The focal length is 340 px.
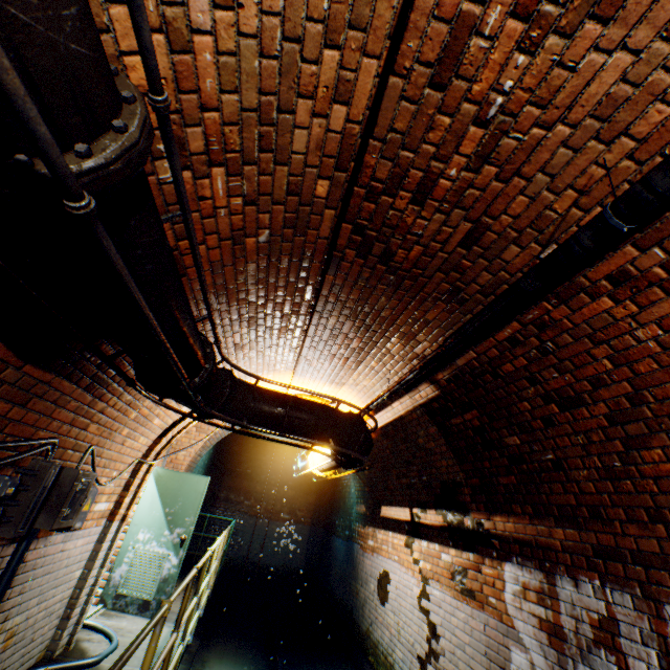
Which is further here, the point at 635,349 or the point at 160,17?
the point at 635,349

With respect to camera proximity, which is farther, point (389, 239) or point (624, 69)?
point (389, 239)

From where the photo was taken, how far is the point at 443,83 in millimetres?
1516

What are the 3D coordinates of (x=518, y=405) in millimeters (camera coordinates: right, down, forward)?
(1734, 667, 3162)

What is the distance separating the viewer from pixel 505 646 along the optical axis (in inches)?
132

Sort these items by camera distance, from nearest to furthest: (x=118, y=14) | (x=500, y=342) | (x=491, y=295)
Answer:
(x=118, y=14) < (x=491, y=295) < (x=500, y=342)

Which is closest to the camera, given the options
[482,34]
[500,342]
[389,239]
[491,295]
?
[482,34]

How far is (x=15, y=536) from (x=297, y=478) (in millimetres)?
11323

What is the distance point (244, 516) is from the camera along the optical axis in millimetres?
12008

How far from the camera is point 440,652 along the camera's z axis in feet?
14.0

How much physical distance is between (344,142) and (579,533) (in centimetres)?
351

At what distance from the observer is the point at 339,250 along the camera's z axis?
8.56 ft

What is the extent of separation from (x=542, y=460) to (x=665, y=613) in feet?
3.79

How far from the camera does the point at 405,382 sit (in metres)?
3.57

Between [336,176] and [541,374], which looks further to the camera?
[541,374]

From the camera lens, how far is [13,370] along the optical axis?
2051 mm

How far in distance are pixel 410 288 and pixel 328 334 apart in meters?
1.32

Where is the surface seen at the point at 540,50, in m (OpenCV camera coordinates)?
(0.83, -1.15, 1.36)

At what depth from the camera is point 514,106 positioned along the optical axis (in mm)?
1544

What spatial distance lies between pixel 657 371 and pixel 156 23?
10.4ft

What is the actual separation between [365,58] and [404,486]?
6.08m

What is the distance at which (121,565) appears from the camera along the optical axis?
218 inches

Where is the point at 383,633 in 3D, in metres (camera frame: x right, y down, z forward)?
(0.86, 5.26, 5.89)
